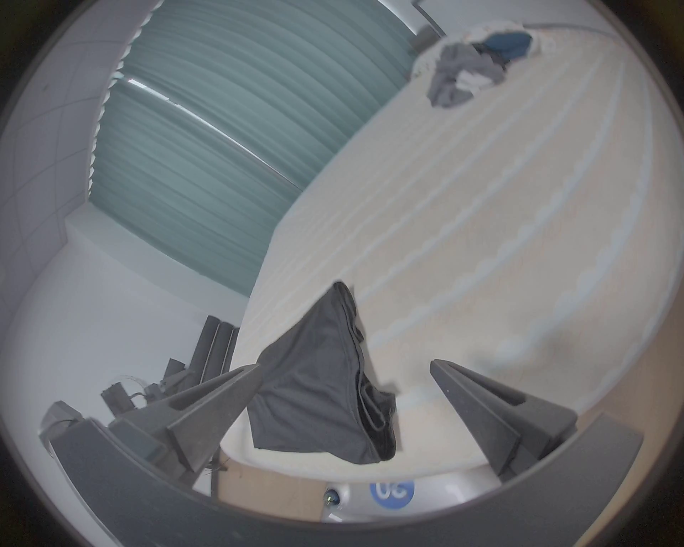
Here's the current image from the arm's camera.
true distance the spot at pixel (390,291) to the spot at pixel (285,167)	1590mm
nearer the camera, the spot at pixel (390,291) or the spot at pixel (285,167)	The spot at pixel (390,291)
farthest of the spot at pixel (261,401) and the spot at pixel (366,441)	The spot at pixel (261,401)
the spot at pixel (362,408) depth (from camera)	152mm
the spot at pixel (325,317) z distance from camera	269mm
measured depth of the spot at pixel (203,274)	2049mm
